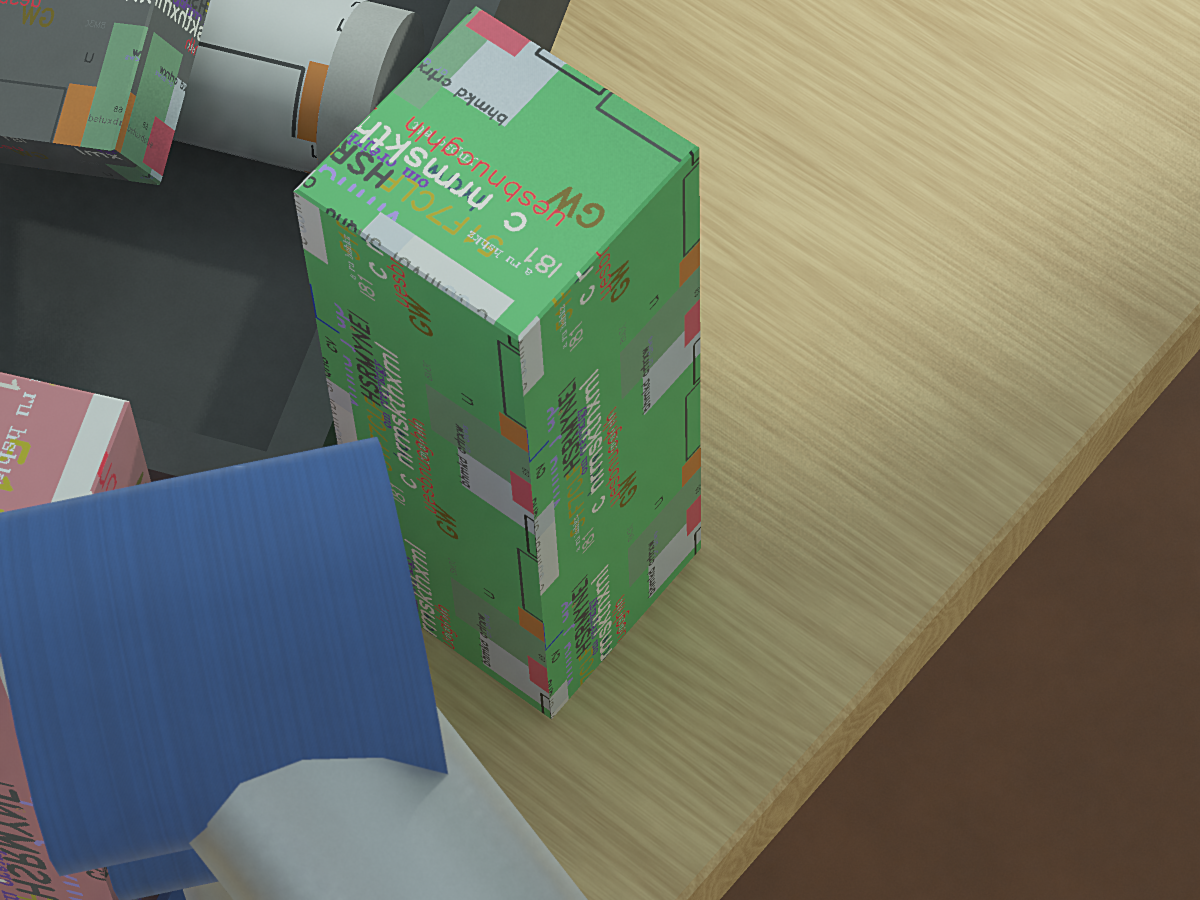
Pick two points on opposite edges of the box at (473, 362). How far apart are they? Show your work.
Actual size ~ 9.7 cm
Edges: (324, 363), (699, 362)
Apparent size = sqrt((699 - 324)**2 + (363 - 362)**2) = 375 px
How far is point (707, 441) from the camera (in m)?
1.061
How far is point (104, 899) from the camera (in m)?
0.941
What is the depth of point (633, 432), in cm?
94.2
